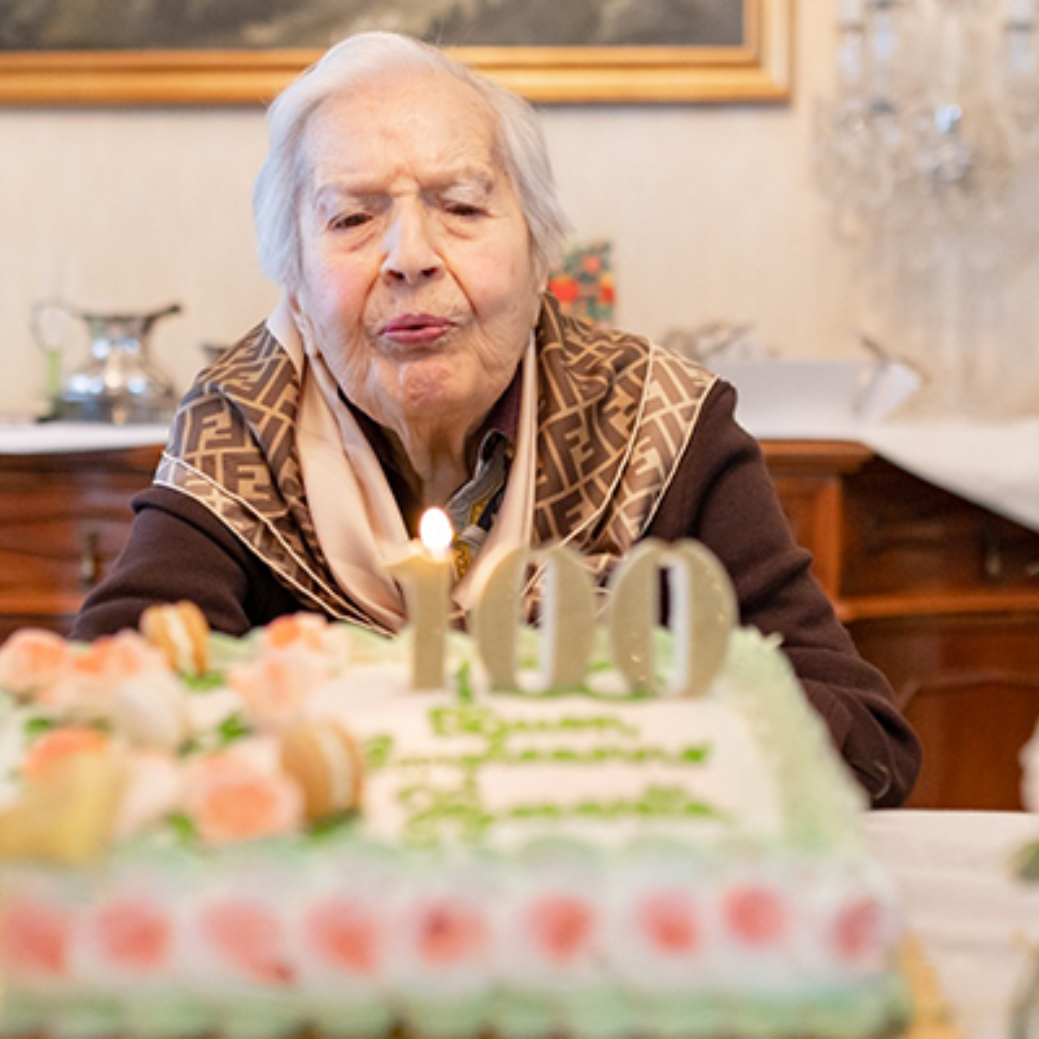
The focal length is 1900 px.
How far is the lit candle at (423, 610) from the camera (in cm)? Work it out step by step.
Edges: (424, 511), (424, 690)
Actual size: about 9.5 cm
Size in pixels = 690 - 511 = 179 px
Depth = focal length * actual size / size in pixels = 1900 * 9.5 / 179 = 100.8 cm
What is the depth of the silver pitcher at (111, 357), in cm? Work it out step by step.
Edges: (31, 311), (181, 311)
Actual size: about 25.4 cm
Size in pixels = 181 - 31 = 150 px
Depth = focal length * actual size / size in pixels = 1900 * 25.4 / 150 = 321.7 cm
